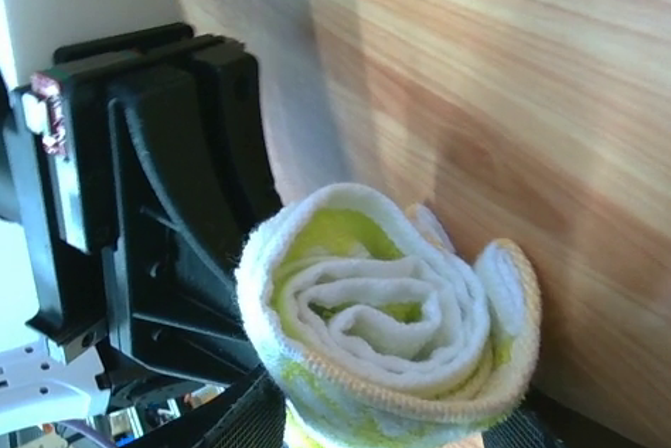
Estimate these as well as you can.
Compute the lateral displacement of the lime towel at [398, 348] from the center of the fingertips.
Something like 0.003 metres right.
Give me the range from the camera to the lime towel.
The camera is 0.109 metres from the lime towel.
